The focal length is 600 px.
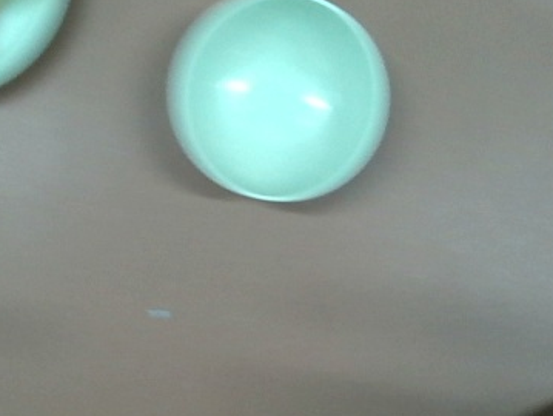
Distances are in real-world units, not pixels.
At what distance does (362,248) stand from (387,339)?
0.234 feet

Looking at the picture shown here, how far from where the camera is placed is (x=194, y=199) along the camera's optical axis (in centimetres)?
44.2

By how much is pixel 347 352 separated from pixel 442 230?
115 millimetres

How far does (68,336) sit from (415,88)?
316 millimetres

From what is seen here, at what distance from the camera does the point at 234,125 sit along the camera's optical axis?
1.413 ft

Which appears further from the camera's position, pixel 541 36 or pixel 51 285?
pixel 541 36

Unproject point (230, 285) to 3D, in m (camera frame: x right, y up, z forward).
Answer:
(-0.035, -0.058, 0.443)

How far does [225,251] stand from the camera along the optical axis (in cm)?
44.3

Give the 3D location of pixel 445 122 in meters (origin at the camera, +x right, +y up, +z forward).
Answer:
(0.123, 0.061, 0.462)

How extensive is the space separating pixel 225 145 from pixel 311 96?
7.1cm

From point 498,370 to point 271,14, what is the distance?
1.012 ft

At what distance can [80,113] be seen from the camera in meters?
0.435

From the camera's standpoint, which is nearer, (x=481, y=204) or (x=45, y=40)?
(x=45, y=40)

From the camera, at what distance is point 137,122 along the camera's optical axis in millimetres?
439

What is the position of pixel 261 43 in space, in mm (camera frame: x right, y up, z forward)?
(-12, 112, 427)

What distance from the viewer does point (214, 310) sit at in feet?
1.447

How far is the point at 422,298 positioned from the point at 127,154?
24.5 centimetres

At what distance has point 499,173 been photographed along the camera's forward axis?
465mm

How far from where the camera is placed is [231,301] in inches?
17.42

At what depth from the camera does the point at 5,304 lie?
1.393 ft
